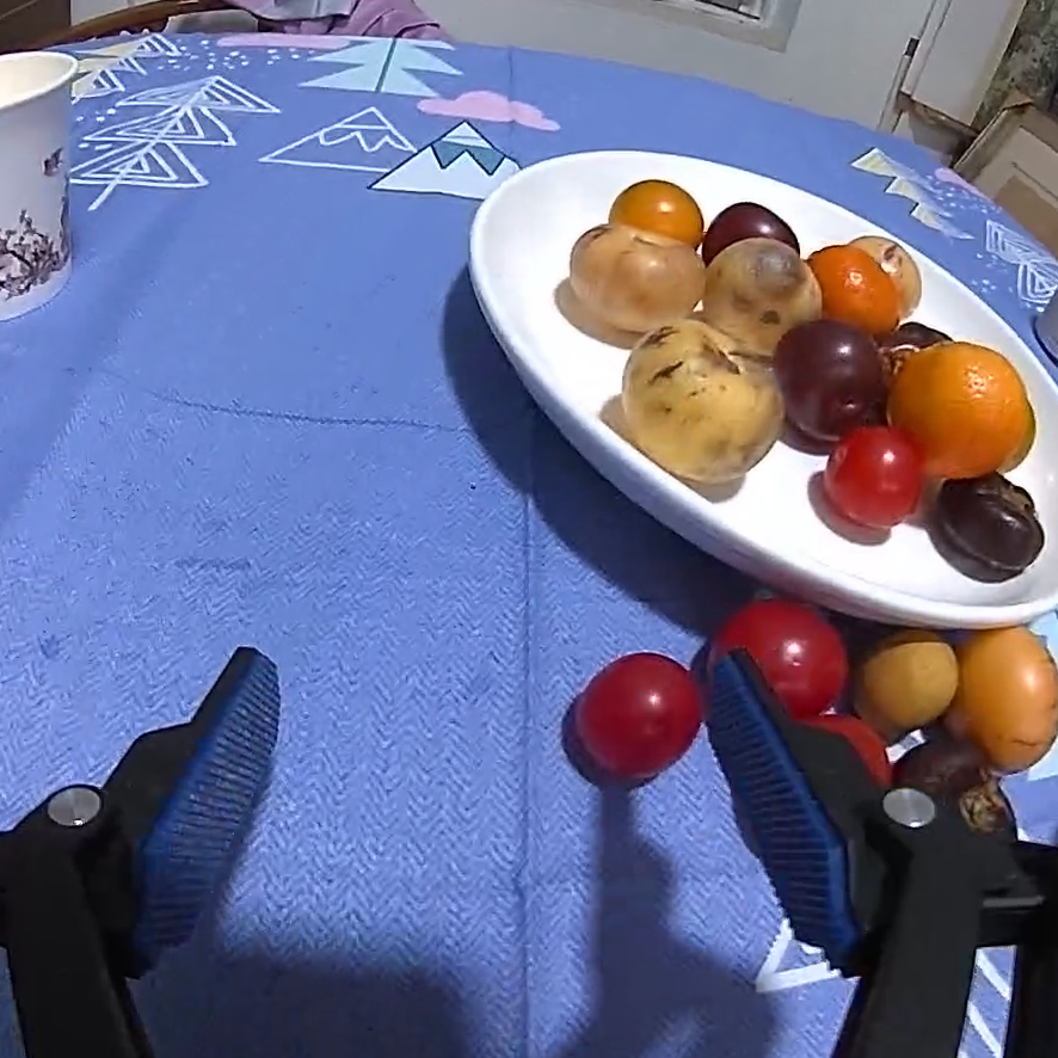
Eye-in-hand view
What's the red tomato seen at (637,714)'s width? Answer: 26 millimeters.
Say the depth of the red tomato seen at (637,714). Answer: 139 millimeters.
